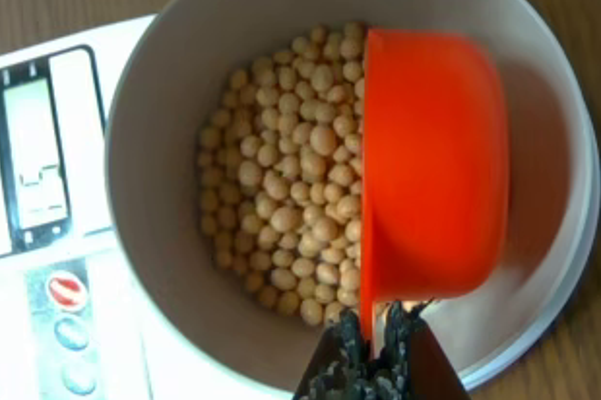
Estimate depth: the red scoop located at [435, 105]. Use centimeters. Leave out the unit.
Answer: 12.5
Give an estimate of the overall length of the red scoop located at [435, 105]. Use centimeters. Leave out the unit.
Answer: 5.7
